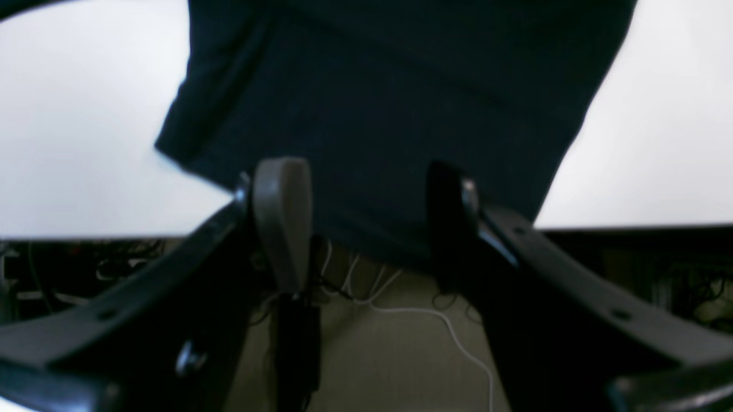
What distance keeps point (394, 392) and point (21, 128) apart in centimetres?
93.7

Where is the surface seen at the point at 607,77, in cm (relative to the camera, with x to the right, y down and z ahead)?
(14.6, -7.9, 19.0)

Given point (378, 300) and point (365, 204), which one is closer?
point (365, 204)

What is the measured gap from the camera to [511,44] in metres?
0.19

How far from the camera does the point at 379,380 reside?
0.87 m

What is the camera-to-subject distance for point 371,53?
0.593 ft

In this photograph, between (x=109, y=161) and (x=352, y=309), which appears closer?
(x=109, y=161)

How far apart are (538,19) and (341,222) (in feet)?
0.57

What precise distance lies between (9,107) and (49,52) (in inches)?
1.48

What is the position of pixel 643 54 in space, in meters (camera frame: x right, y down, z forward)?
(0.172, -0.095, 0.193)

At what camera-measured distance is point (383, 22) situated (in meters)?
0.18

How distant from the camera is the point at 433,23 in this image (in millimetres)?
187

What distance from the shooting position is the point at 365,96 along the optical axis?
0.594 ft

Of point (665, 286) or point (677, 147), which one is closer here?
point (677, 147)

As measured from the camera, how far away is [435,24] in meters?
0.19

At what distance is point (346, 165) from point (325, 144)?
0.66 inches

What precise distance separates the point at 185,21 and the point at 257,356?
87.8cm

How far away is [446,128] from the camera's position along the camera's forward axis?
18.1 centimetres

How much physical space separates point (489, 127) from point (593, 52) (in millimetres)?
83

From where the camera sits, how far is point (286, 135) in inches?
6.84

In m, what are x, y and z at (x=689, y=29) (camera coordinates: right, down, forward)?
(0.208, -0.115, 0.199)
